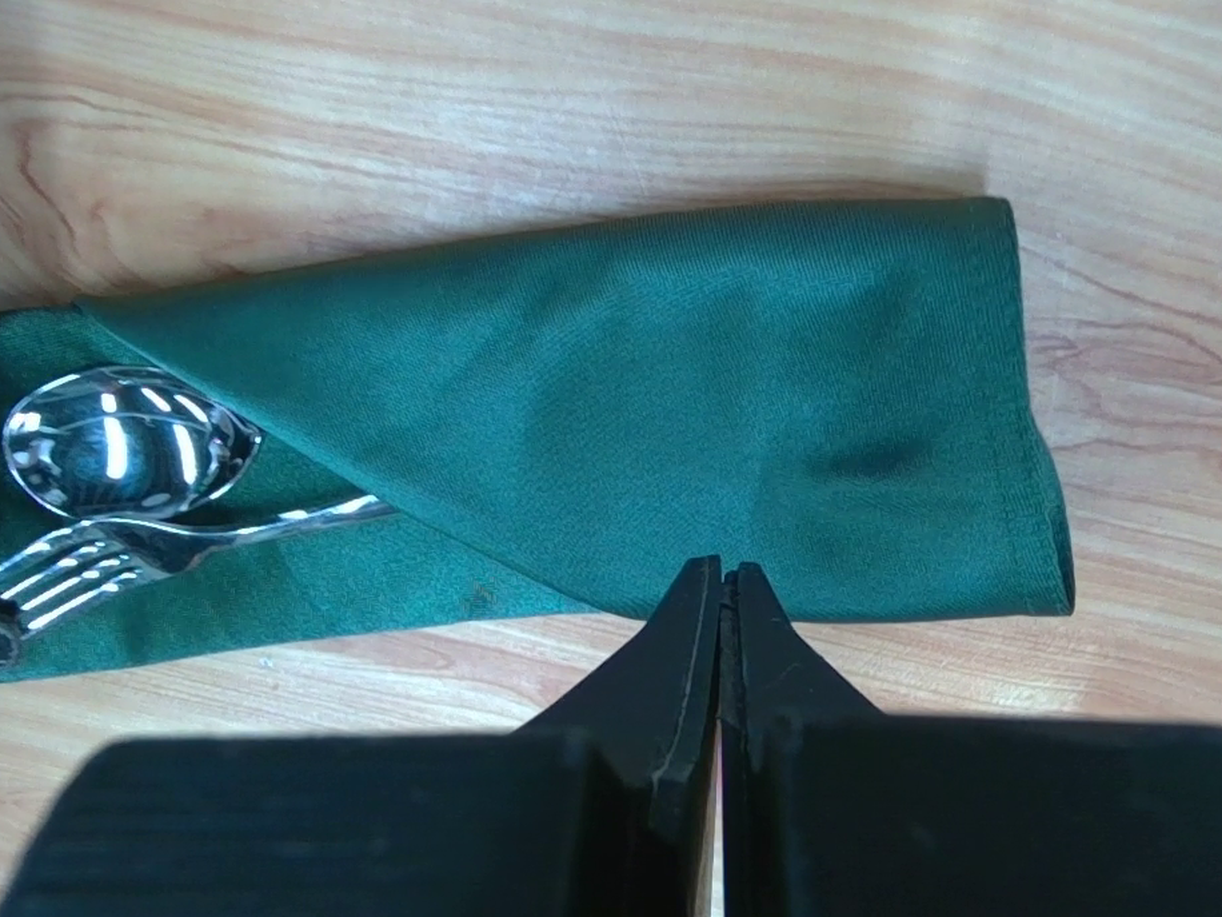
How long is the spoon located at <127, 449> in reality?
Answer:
57 millimetres
